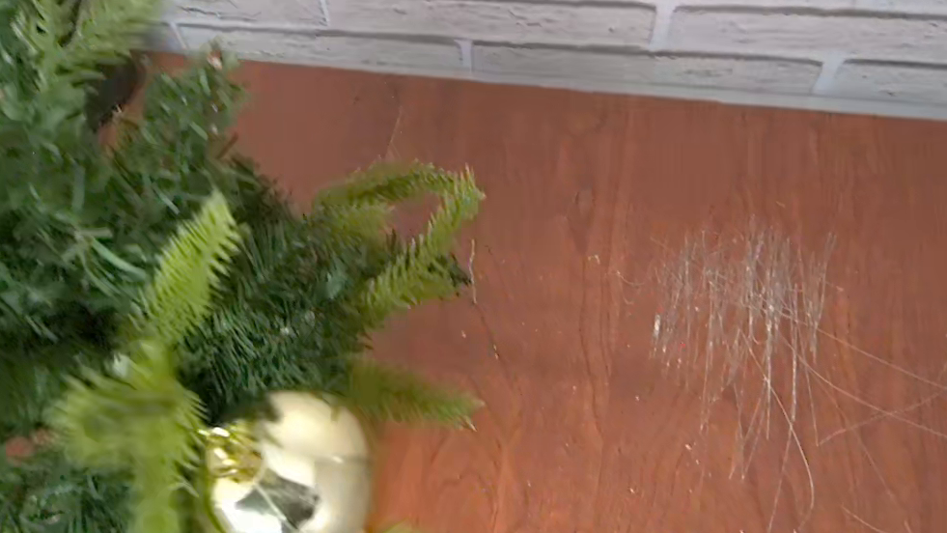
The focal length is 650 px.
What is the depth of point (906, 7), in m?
0.462
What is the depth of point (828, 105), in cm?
54.1
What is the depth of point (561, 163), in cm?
54.7
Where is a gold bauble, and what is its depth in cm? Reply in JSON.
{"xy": [292, 462], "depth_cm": 17.3}
